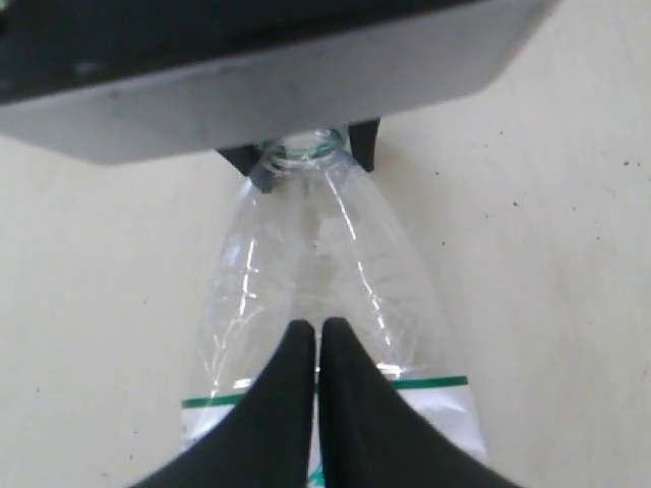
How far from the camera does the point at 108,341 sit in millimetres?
186

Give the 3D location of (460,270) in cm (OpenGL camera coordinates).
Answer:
(4.6, -1.7, -17.1)

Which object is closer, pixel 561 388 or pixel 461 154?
pixel 561 388

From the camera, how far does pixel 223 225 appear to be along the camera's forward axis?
194mm

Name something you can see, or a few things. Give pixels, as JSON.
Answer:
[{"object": "bottle", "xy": [316, 255]}]

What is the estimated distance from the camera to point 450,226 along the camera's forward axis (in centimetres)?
17.7

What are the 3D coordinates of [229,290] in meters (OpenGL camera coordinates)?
(-0.035, -0.025, -0.183)

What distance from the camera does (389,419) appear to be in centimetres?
7.6

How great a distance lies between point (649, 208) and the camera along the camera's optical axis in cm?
16.6

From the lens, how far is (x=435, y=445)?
6.9cm

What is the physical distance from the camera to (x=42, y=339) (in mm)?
191

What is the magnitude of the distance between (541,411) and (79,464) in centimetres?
15.1

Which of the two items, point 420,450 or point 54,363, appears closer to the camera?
point 420,450

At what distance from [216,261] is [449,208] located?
3.47 inches

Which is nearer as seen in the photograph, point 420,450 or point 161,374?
point 420,450

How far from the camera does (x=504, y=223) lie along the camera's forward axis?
0.17 meters

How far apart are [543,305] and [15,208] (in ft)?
0.69
